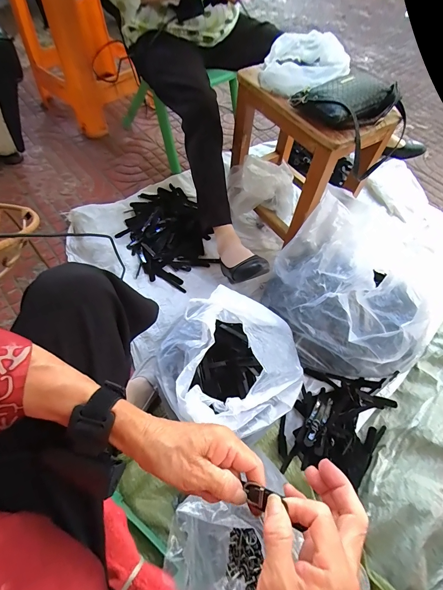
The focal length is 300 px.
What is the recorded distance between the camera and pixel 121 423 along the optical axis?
25.4 cm

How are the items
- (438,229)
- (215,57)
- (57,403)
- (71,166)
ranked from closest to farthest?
(57,403) → (215,57) → (438,229) → (71,166)

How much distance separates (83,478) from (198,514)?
0.16 metres

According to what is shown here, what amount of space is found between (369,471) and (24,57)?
225.0 cm

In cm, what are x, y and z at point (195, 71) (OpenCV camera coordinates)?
(-7.5, -63.3, 83.5)

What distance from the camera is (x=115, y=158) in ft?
3.54

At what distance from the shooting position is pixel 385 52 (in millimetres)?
1538

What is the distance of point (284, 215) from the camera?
0.86 metres

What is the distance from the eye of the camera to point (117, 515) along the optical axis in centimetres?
40.4

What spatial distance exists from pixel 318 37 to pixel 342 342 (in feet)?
2.18

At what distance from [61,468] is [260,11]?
222.5 centimetres

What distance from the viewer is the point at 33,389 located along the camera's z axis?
0.25 meters

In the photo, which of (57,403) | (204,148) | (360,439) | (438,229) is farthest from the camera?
(438,229)

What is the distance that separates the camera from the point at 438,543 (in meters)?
0.56

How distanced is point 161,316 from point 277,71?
595mm

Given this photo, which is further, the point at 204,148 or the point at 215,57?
the point at 215,57

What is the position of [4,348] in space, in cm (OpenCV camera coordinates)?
(-18.7, 4.6, 25.4)

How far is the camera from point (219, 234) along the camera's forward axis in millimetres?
801

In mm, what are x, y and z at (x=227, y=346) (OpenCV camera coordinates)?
(13, 106, 613)

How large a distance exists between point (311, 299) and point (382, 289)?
0.479ft

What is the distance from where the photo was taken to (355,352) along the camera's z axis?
2.050ft

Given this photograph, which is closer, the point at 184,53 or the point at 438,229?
the point at 184,53
